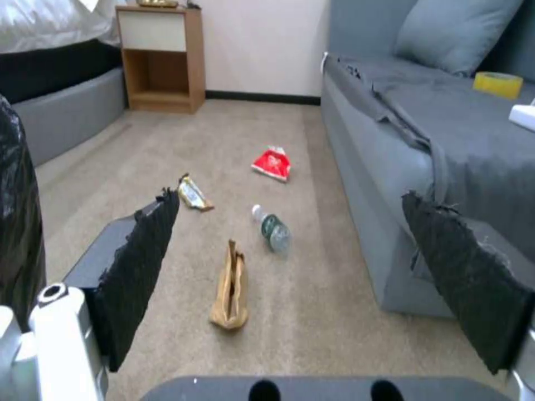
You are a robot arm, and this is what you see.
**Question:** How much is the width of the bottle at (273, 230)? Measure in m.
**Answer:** ~0.059 meters.

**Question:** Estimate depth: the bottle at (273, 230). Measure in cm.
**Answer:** ~73.4 centimeters.

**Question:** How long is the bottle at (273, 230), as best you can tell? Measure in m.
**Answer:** ~0.152 meters.

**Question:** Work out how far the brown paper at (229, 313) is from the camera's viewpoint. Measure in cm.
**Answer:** ~56.1 centimeters.

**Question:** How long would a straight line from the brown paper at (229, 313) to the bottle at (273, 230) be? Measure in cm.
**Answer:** ~22.9 centimeters.

